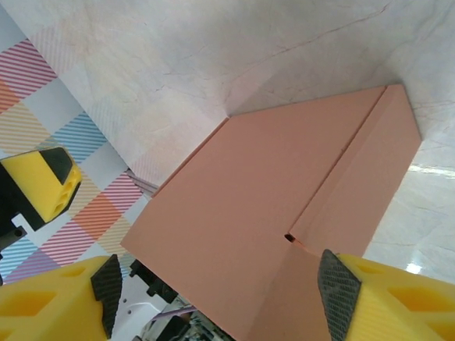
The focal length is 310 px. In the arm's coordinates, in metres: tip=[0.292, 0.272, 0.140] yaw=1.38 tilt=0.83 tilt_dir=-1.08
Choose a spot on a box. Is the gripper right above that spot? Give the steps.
Box: pixel (281, 200)
Spot straight below the gripper: (388, 59)
Gap right in the picture ≈ -0.003 m
Gap up in the picture ≈ -0.029 m
Picture right, in the arm's axes = (cos(yaw), sin(yaw)) = (cos(1.38), sin(1.38)) = (0.190, 0.982)
Picture up, in the arm's axes = (-sin(yaw), cos(yaw)) = (-0.982, 0.190)
Move = gap right · picture right + gap up · picture up = -0.003 · (0.190, 0.982) + (-0.029) · (-0.982, 0.190) = (0.028, -0.008) m
Goal = tip + move = (0.292, 0.272) + (0.028, -0.008) = (0.320, 0.264) m
Distance to move = √(0.028² + (-0.008)²) = 0.029 m
Lined up (within 0.02 m)? 0.029 ≥ 0.02, so no
